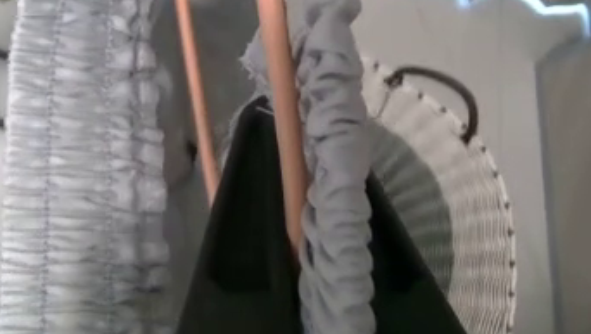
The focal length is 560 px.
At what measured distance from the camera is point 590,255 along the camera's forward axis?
1308 millimetres

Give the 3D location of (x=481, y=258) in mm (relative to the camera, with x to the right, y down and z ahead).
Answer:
(273, 135, 871)

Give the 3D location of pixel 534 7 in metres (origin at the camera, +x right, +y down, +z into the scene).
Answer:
(0.664, -0.447, 1.604)

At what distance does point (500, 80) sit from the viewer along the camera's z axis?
151.8cm

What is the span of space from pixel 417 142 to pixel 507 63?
2.470 feet

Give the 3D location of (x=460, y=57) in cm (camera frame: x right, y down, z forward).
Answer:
(42.5, -28.7, 149.2)

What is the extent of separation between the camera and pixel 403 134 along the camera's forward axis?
0.935 metres

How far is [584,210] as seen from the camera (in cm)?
134.5

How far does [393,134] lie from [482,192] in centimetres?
17.4

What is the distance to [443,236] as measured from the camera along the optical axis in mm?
964

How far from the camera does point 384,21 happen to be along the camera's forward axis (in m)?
1.427

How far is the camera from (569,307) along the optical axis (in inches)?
52.46

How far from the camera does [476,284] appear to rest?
868mm

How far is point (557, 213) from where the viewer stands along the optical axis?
4.625 feet
